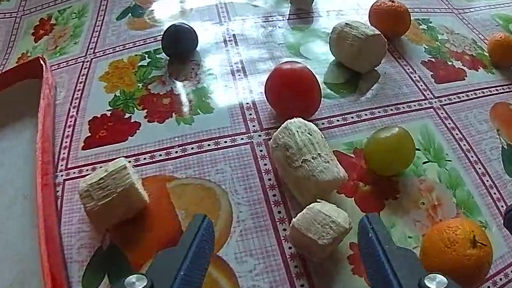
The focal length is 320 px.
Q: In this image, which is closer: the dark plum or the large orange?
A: The large orange
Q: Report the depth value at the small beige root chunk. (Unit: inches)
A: 4.8 in
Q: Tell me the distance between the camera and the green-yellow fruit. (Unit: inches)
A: 5.9 in
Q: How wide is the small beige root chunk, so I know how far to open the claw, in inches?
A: 0.8 in
